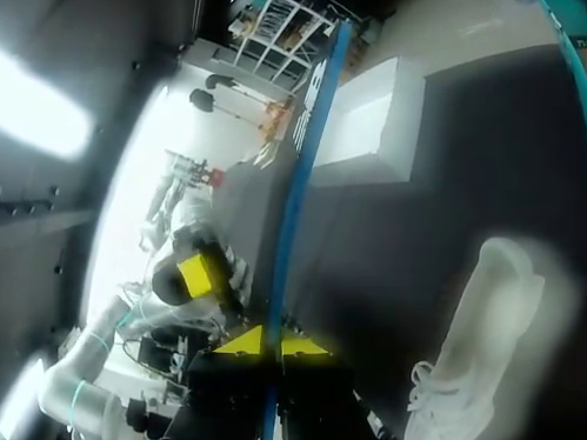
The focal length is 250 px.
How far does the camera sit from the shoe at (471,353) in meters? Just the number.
0.18
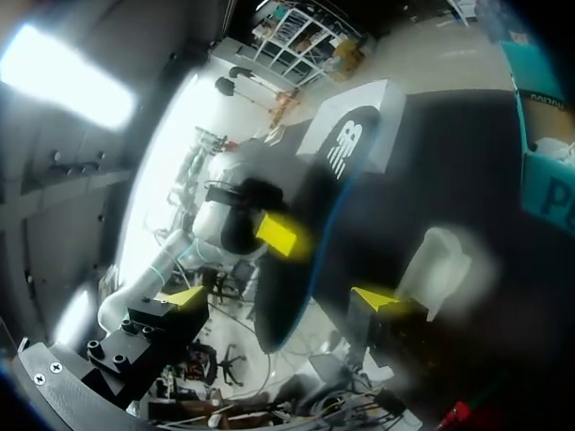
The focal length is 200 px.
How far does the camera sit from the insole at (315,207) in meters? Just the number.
0.17
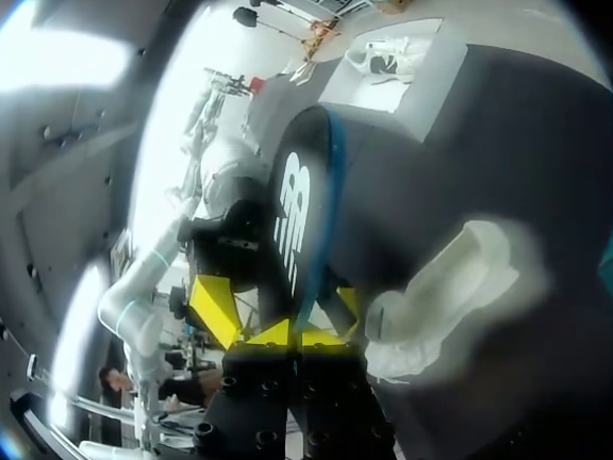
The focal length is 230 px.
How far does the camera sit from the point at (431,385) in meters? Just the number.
0.24
